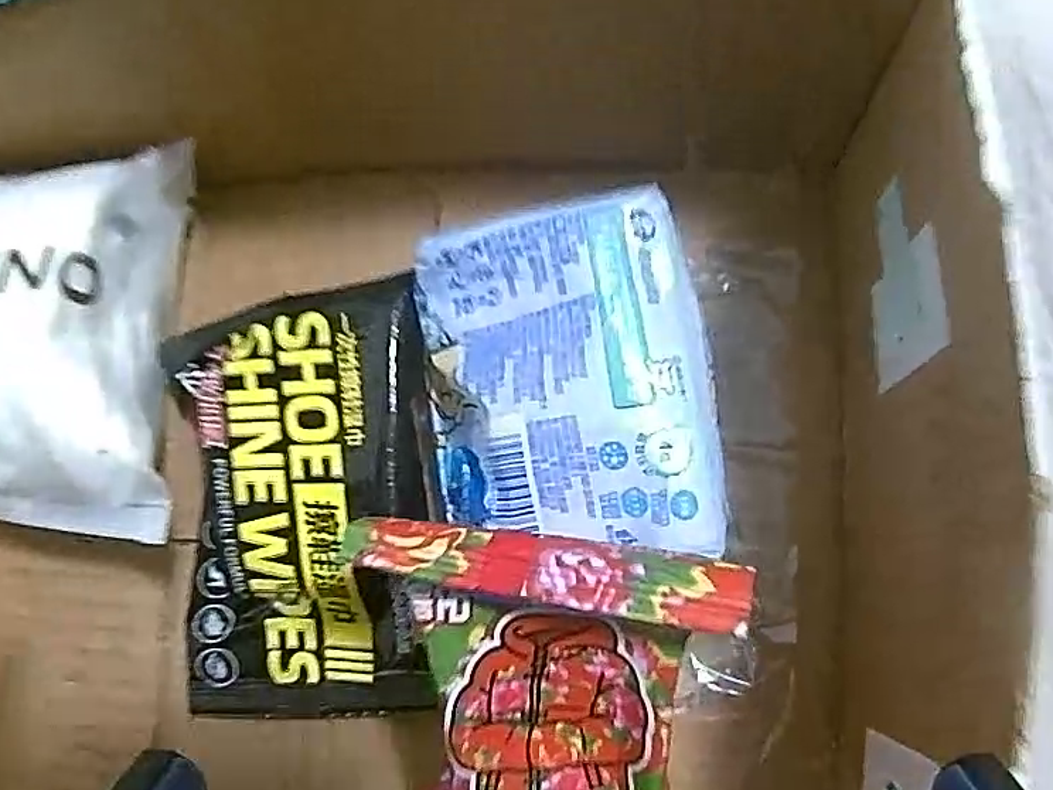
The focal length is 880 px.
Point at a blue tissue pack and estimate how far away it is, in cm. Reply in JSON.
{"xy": [572, 384], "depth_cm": 20.5}
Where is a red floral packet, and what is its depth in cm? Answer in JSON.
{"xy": [556, 752], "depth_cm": 19.6}
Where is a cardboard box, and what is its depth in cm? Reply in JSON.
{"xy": [927, 339], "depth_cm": 17.6}
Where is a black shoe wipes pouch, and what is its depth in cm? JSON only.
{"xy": [288, 511], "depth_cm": 23.2}
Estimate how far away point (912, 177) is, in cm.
17.7
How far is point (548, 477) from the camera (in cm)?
20.7
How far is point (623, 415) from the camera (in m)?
0.20
